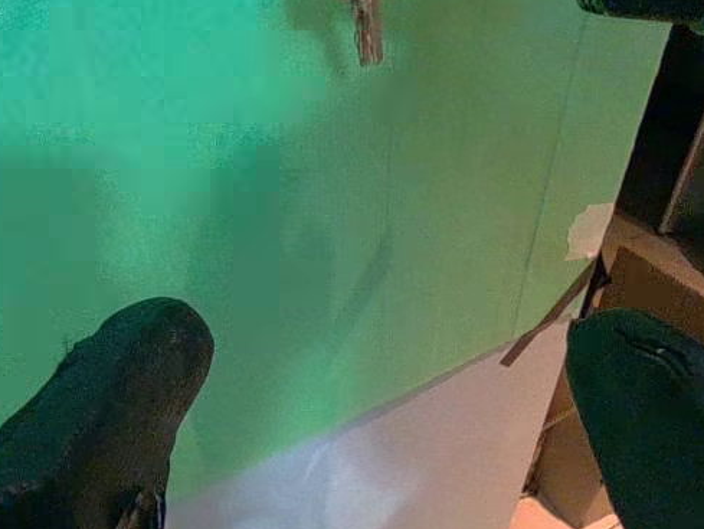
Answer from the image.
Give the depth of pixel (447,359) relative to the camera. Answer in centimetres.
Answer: 42.1
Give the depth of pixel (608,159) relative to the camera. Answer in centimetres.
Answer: 40.0
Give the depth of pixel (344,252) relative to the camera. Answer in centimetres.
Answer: 30.5
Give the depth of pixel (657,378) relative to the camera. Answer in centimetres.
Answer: 8.0
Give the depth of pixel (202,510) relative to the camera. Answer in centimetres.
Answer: 36.1
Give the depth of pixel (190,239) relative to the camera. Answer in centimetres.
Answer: 25.0
